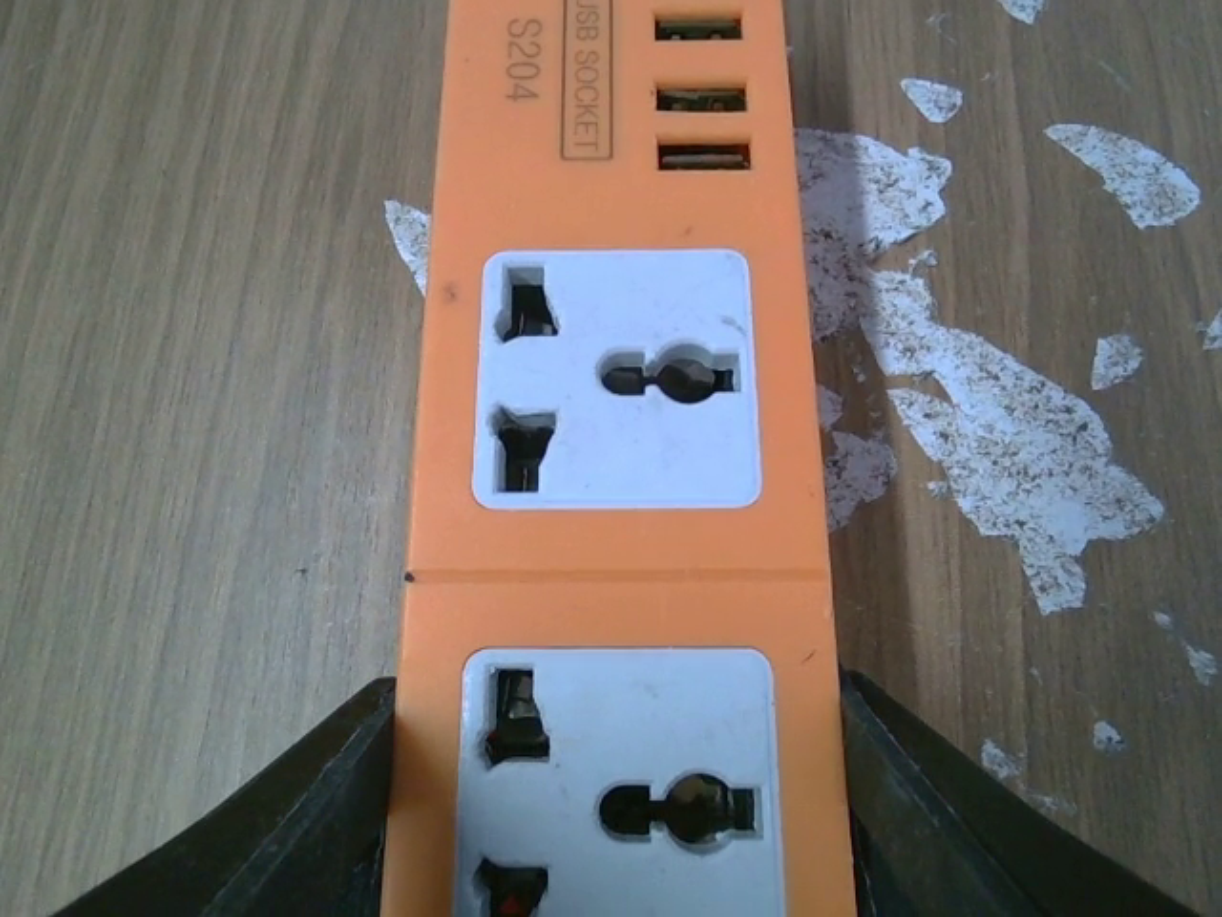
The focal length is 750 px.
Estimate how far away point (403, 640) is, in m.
0.083
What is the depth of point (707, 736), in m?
0.079
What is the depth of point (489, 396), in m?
0.090
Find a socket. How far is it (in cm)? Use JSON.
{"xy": [646, 812], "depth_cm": 8.0}
